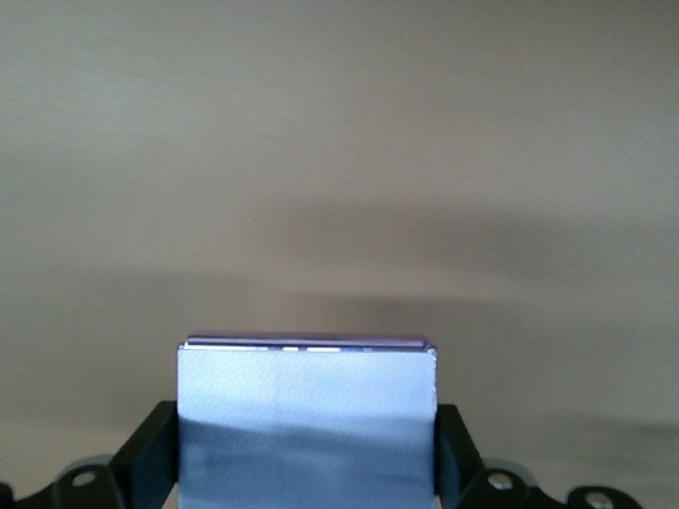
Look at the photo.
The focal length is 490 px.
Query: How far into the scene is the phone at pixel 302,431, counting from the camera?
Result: Approx. 5.4 in.
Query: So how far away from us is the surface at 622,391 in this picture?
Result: Approx. 10.7 in.
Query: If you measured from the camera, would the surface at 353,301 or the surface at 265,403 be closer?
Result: The surface at 265,403.
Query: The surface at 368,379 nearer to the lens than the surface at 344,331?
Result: Yes.
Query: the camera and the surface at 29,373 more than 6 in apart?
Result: Yes.
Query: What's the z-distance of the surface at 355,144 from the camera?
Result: Approx. 9.7 in.
